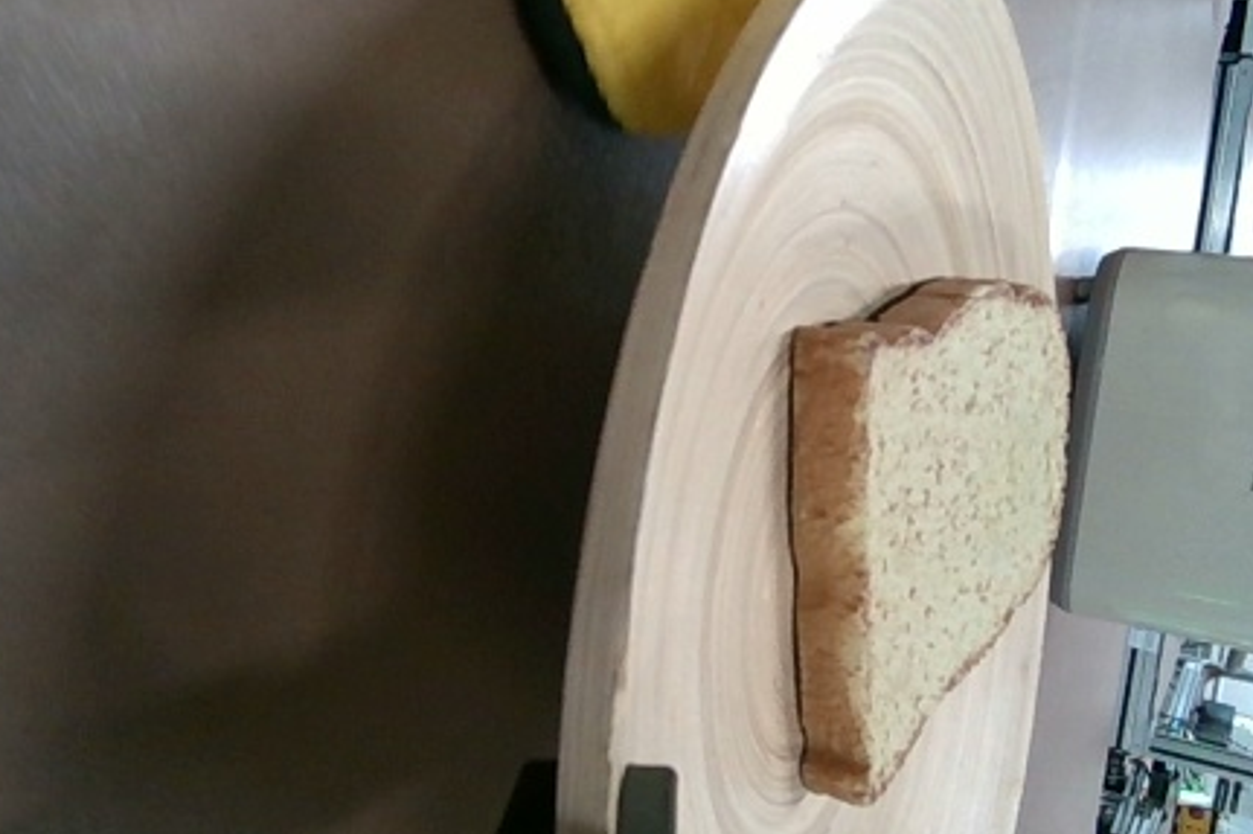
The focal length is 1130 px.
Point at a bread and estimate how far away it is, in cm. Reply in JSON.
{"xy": [928, 408], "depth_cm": 26.7}
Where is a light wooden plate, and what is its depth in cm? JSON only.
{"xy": [864, 152], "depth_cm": 25.0}
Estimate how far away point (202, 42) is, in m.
0.146
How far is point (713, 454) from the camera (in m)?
0.214
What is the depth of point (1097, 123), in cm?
69.6
